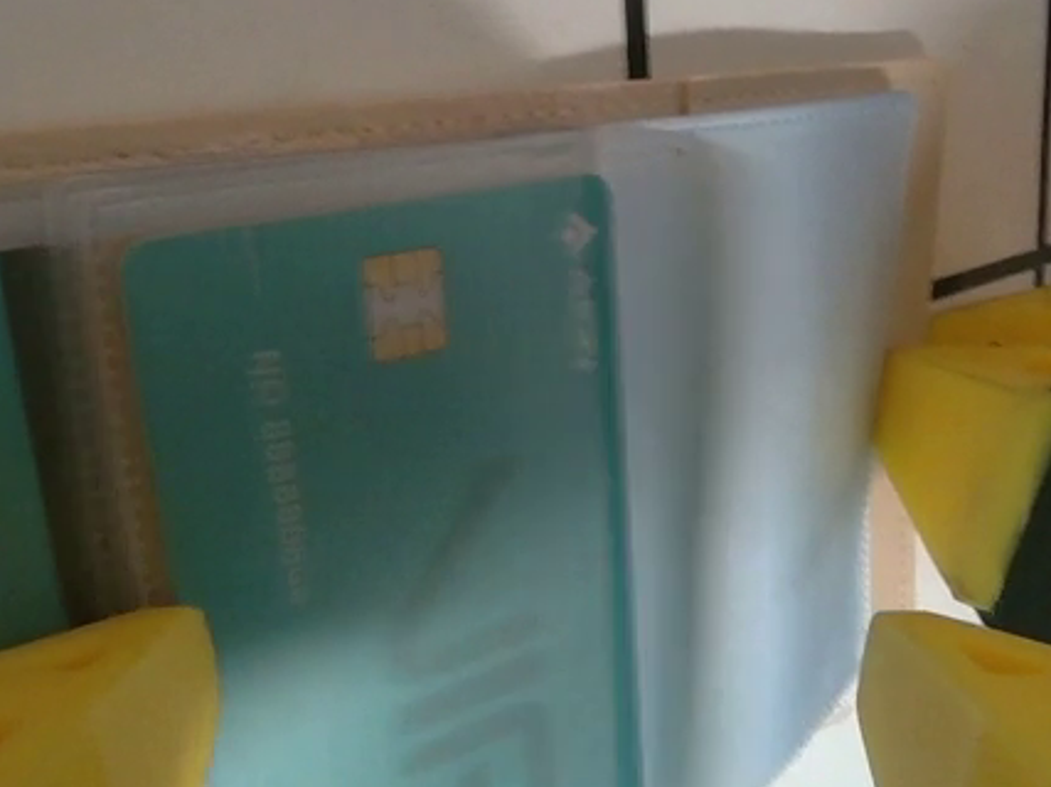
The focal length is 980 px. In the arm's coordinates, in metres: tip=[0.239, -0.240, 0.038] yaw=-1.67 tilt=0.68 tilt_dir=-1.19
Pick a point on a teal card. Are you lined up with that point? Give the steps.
Teal card: at (385, 520)
Spot straight below the gripper: (432, 578)
Offset right in the image: about -0.006 m
Offset up in the image: about 0.008 m
Image right, in the arm's axes = (cos(yaw), sin(yaw)) = (cos(-1.67), sin(-1.67)) = (-0.099, -0.995)
Image up, in the arm's axes = (-sin(yaw), cos(yaw)) = (0.995, -0.099)
Move = offset right * image right + offset up * image up = -0.006 * (-0.099, -0.995) + 0.008 * (0.995, -0.099) = (0.009, 0.005) m
Goal = tip + move = (0.239, -0.240) + (0.009, 0.005) = (0.248, -0.235) m
Length of the move = sqrt(0.009^2 + 0.005^2) = 0.010 m
Lined up (within 0.02 m)? 0.010 < 0.02, so yes
